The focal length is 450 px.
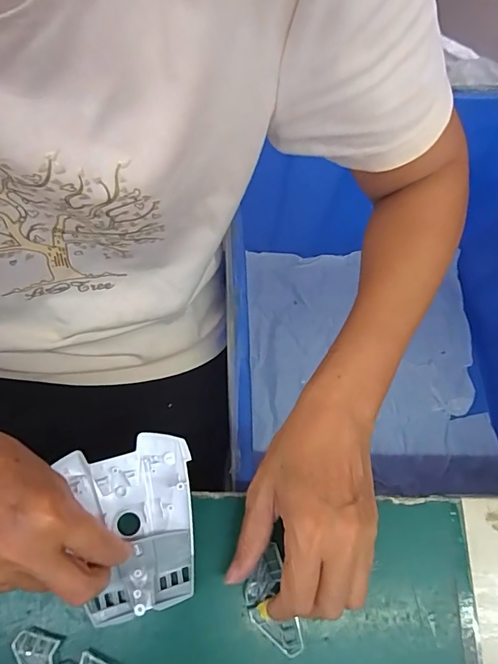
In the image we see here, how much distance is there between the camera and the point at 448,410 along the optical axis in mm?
765

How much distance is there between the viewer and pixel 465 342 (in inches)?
31.89

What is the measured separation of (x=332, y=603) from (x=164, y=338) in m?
0.28

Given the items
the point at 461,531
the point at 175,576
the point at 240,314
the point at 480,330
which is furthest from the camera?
the point at 480,330

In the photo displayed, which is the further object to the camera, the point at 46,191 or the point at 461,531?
the point at 461,531

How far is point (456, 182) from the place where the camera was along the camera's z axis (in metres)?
0.35

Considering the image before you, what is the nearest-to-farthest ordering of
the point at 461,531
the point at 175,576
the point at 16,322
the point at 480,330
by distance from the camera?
the point at 175,576 < the point at 461,531 < the point at 16,322 < the point at 480,330

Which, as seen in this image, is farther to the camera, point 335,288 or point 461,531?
point 335,288

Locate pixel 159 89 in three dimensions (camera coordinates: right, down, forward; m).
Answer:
(-0.046, -0.124, 0.238)

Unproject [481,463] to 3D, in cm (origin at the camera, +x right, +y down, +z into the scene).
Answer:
(38.5, 22.0, 73.6)

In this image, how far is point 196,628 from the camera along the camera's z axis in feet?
0.94

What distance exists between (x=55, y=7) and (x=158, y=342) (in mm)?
299

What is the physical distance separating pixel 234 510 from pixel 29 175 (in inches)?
9.84

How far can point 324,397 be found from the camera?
286 mm

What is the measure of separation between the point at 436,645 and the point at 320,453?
0.524 feet

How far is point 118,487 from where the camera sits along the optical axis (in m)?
0.31

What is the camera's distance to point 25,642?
0.27 meters

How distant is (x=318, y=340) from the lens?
2.651 ft

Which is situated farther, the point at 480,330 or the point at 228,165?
the point at 480,330

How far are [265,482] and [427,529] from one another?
0.13 metres

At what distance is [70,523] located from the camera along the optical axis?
0.23 meters

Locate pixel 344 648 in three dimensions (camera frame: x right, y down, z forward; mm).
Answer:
(63, 210, 285)

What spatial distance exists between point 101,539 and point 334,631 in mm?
168
